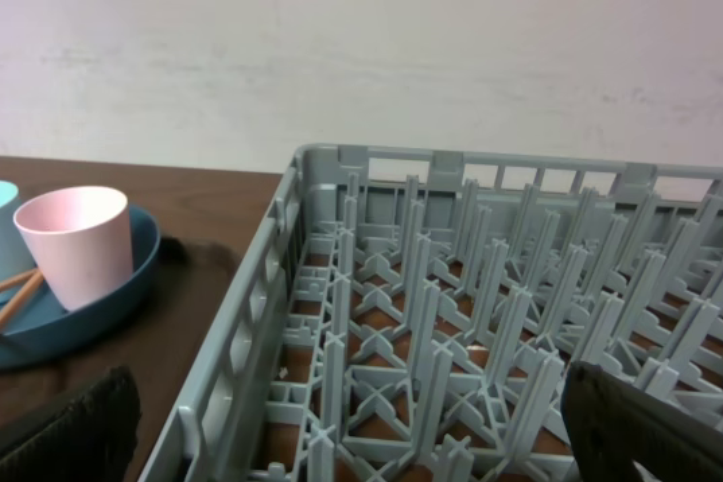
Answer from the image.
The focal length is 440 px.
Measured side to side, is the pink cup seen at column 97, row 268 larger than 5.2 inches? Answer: no
